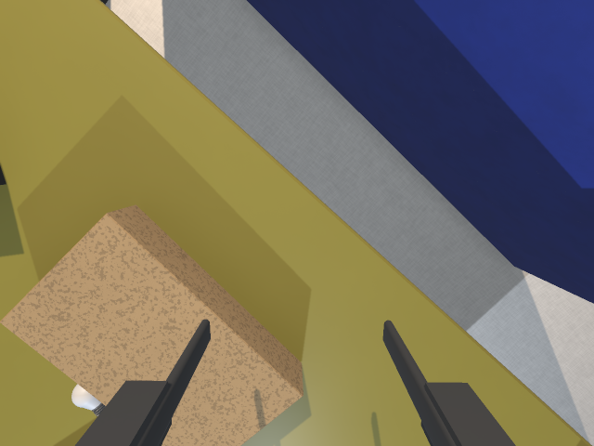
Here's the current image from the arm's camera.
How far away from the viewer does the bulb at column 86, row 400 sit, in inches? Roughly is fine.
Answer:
10in
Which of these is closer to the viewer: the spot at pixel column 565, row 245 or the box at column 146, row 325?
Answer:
the box at column 146, row 325
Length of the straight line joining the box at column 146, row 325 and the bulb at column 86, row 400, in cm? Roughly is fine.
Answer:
11cm
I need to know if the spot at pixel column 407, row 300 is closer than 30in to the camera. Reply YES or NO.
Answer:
YES
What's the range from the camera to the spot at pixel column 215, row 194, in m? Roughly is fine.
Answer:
0.24m
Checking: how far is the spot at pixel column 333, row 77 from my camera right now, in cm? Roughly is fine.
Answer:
78cm
